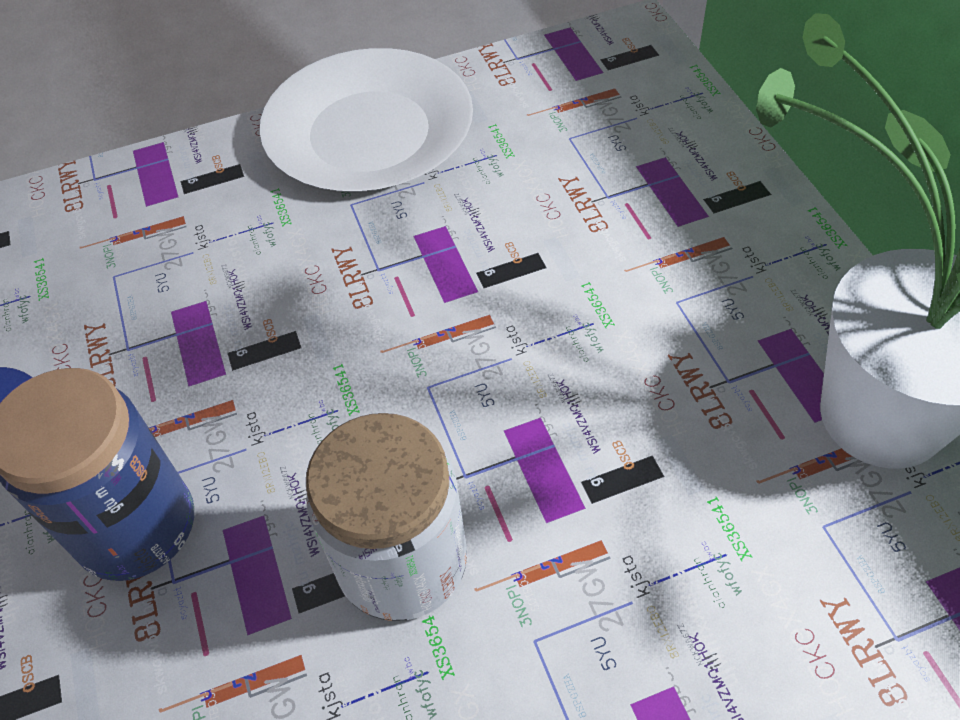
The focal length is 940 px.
How far away from the viewer does the plate @ (366, 119) sit? Round it. Spell it out.
Answer:
Thirty-two inches.
What's the range from the camera to the jar @ (388, 515)? Round it. Spell it out.
Answer:
Nineteen inches.
Taking depth into account, what's the distance between the surface at (376, 583) and the jar @ (388, 515)? Round it. Spell it out.
Answer:
Two inches.
distance from camera to the surface at (681, 598)? Round it. Spell it out.
Answer:
Twenty-two inches.
